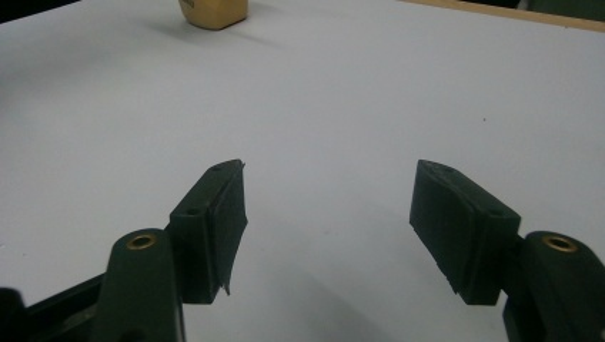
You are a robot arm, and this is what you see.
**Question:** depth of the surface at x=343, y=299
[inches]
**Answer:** 5.3 in.

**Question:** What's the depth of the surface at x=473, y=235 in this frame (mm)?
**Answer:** 74 mm.

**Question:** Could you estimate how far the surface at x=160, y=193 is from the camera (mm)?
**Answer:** 187 mm.

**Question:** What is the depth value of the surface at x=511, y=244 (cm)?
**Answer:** 7.2 cm.

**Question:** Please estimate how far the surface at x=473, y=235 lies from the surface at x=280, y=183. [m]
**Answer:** 0.124 m.

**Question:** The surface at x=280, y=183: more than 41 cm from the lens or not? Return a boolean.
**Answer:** False

